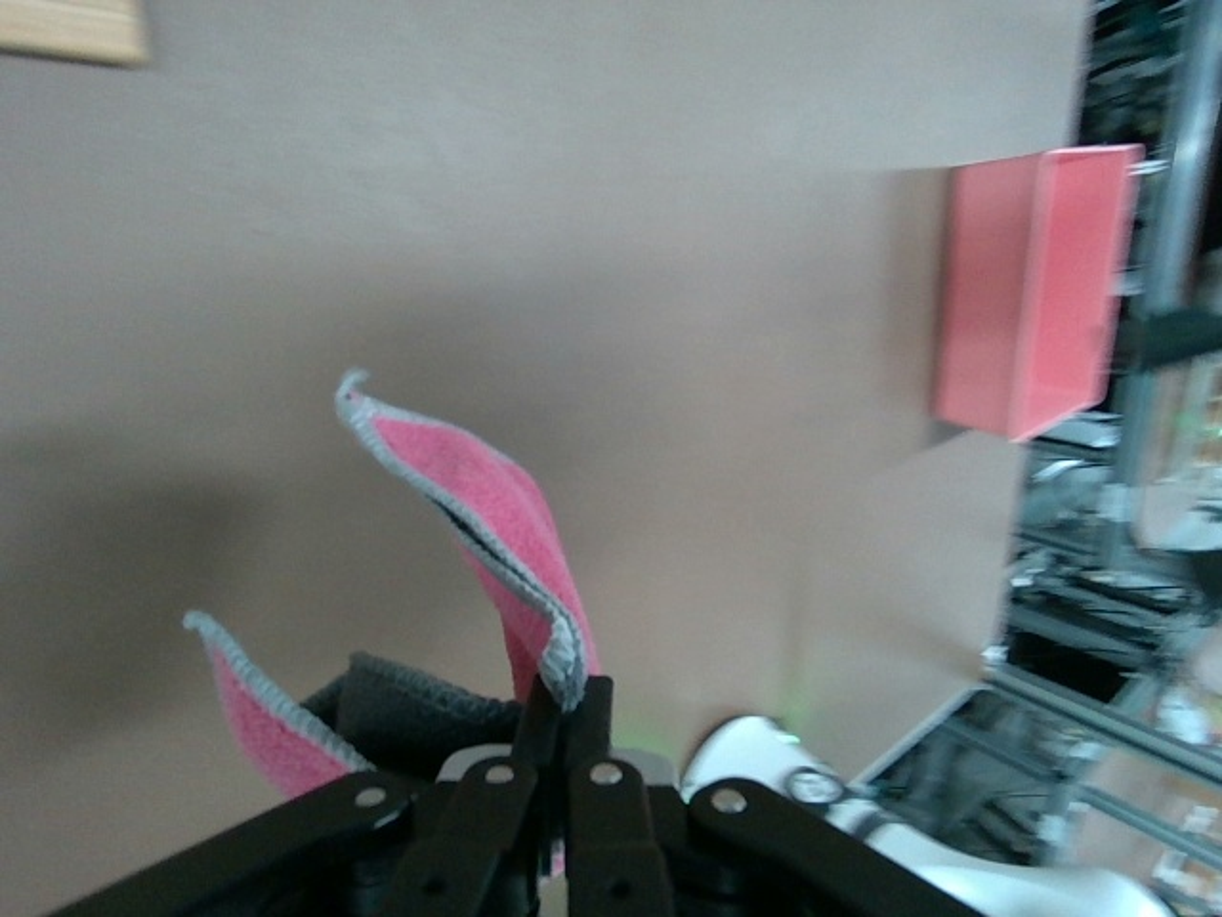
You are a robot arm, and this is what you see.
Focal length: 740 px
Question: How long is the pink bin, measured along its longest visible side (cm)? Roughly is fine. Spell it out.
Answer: thirty-two centimetres

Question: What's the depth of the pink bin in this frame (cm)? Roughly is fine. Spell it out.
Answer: seventy-nine centimetres

